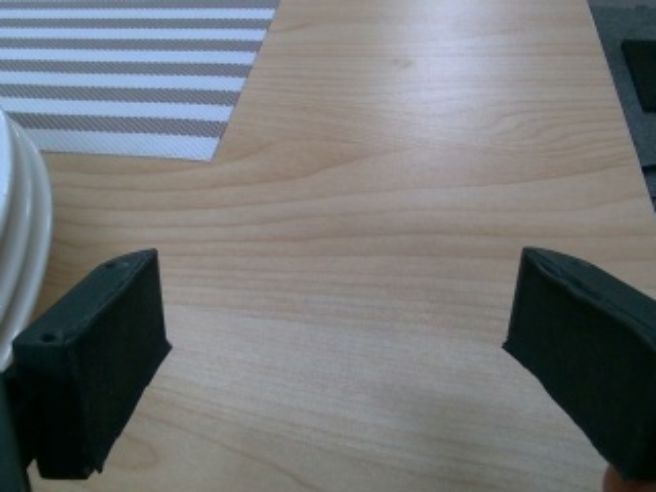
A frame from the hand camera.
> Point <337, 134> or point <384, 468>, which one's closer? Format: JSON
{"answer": "point <384, 468>"}
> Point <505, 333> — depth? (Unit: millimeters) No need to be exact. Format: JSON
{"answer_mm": 143}
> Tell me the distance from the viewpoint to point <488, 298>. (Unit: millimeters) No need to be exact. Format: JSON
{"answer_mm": 150}
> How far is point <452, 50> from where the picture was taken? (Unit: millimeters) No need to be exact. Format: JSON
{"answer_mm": 229}
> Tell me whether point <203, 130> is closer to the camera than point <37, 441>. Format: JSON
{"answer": false}
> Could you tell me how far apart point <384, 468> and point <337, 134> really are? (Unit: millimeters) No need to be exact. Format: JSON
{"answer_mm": 134}
